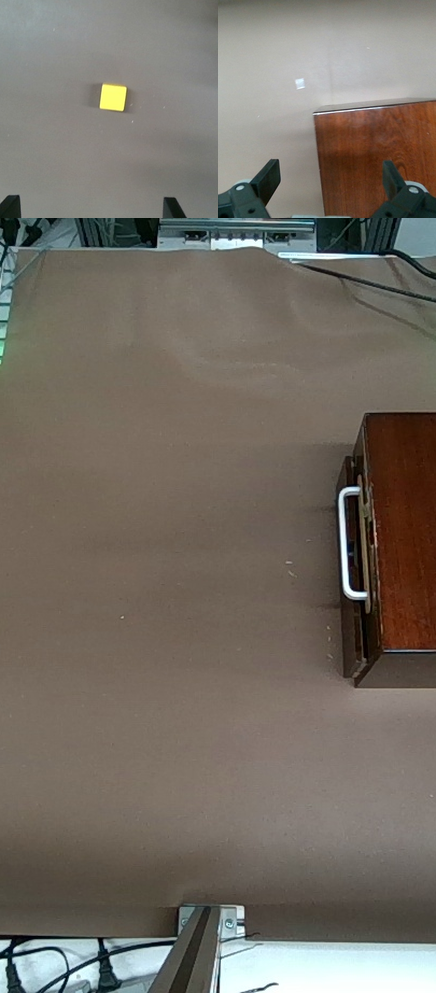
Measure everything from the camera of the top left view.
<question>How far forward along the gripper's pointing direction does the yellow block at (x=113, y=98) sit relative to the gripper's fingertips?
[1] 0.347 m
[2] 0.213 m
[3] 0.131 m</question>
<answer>[1] 0.347 m</answer>
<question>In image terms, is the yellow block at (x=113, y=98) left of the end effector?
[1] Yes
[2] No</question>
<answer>[2] No</answer>
